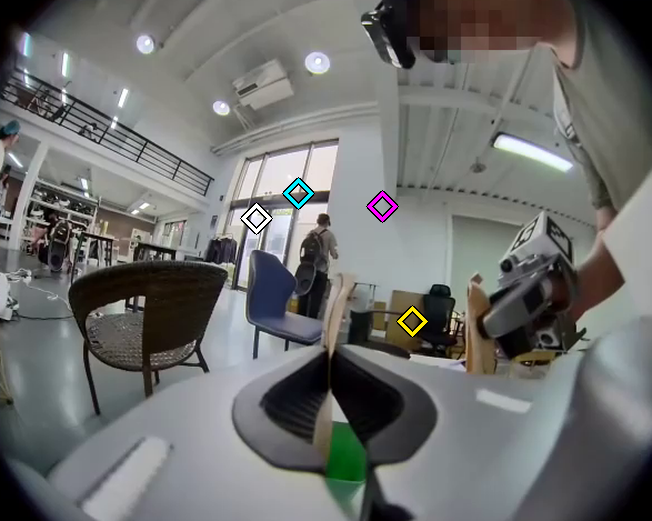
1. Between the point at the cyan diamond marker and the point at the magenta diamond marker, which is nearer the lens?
The point at the magenta diamond marker
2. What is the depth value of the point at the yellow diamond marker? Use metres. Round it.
Approx. 2.4 meters
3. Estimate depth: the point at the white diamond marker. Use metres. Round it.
Approx. 4.1 meters
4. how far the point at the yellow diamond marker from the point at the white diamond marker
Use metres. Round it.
Approx. 4.2 meters
